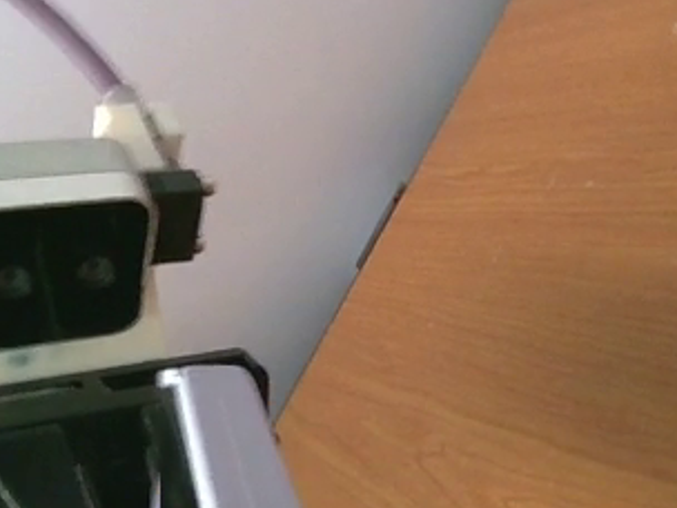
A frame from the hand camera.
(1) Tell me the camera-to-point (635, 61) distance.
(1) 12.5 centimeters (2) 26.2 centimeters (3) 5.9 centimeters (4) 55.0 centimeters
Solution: 4
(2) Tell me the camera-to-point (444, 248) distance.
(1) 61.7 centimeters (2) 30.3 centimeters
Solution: 1
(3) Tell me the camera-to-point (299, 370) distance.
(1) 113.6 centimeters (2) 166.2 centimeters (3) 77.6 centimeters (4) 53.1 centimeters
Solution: 3
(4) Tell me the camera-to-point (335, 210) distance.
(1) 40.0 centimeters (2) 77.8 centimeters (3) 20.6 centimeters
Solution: 2
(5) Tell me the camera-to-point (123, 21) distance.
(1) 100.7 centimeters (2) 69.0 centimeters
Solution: 2
